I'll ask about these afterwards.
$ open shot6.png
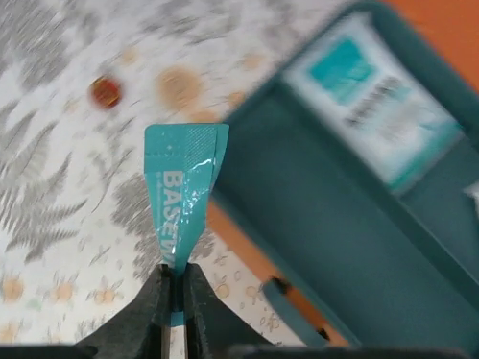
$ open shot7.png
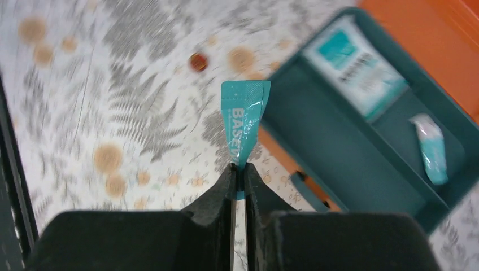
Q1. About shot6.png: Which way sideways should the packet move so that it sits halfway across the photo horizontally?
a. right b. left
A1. b

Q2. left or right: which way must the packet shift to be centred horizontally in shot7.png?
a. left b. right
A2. a

